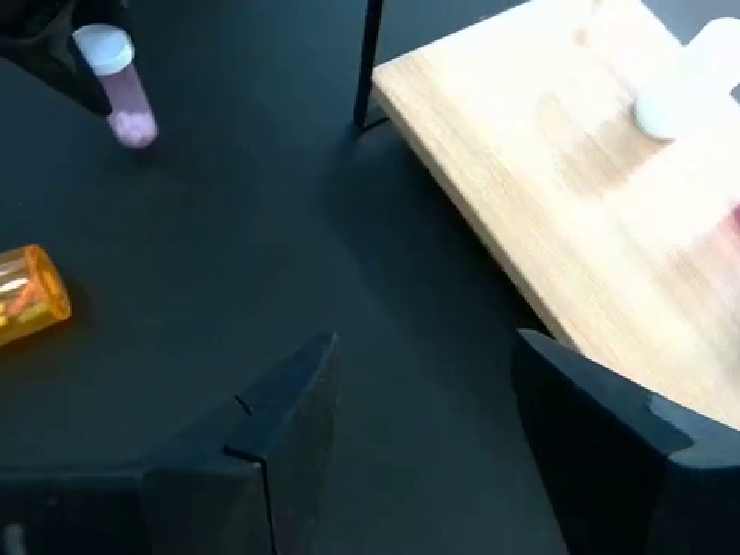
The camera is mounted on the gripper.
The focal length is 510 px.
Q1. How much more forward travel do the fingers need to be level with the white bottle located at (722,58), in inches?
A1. 6.7

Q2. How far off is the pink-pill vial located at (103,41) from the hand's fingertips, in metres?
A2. 0.226

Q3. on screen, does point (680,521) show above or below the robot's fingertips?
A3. below

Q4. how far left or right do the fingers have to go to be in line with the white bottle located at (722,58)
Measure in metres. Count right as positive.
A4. +0.152

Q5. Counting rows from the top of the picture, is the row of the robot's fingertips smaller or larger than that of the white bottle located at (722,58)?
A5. larger

